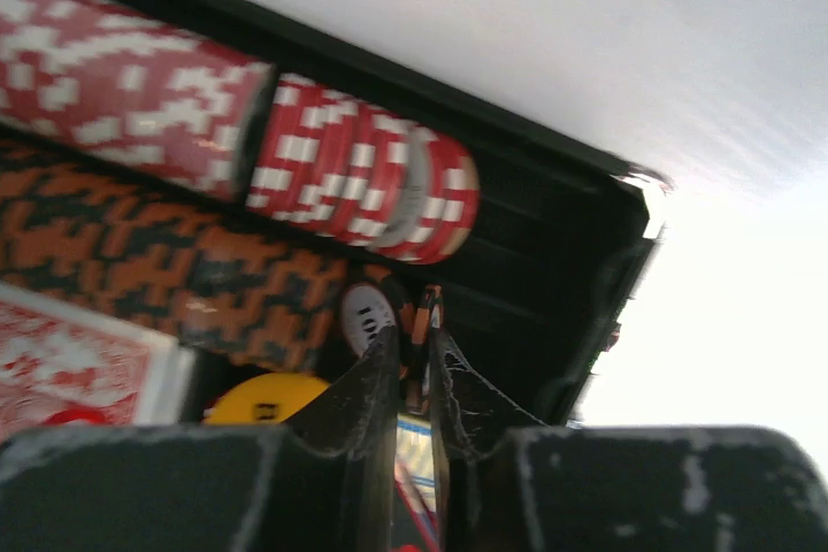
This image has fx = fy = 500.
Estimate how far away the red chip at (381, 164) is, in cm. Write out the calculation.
Real size ≈ 3.5 cm
Edges: (365, 244), (392, 115)
Apparent size = sqrt((392 - 365)^2 + (244 - 115)^2) = 132 px
Depth = focal length * real size / apparent size = 500 * 3.5 / 132 = 13.3 cm
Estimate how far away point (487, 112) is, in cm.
13.3
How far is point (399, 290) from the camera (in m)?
0.148
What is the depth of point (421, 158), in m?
0.133
